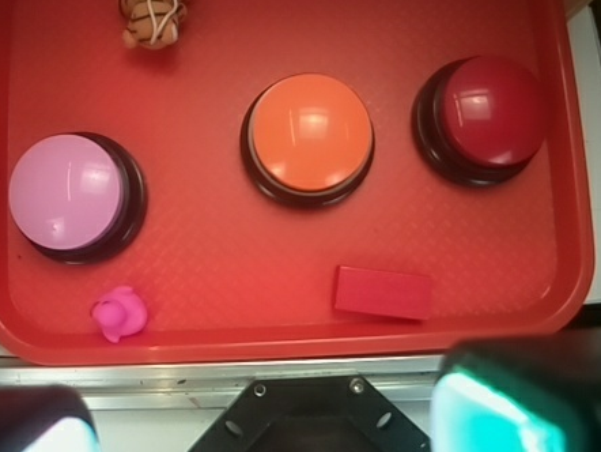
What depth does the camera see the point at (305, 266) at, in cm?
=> About 28.2 cm.
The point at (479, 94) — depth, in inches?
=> About 10.6 in.
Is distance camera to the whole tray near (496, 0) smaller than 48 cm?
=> Yes.
